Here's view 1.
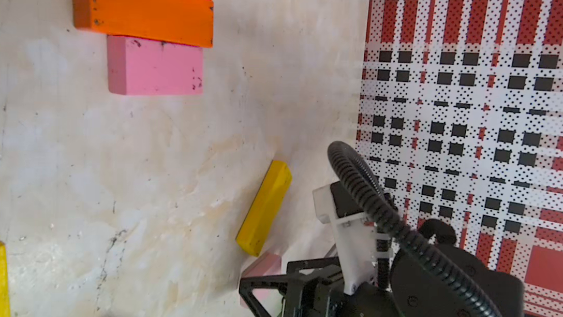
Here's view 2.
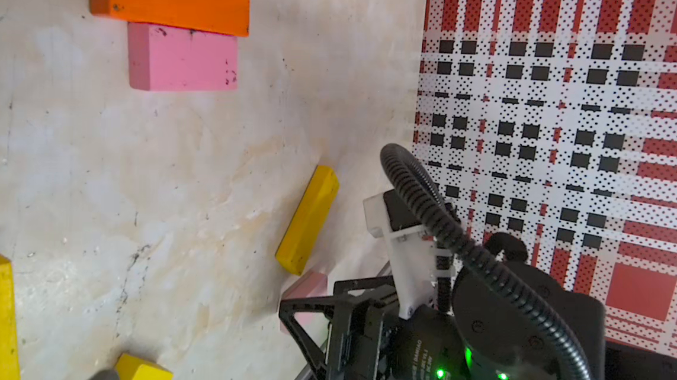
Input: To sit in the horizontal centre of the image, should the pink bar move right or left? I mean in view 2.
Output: right
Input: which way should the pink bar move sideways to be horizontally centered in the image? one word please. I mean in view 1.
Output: right
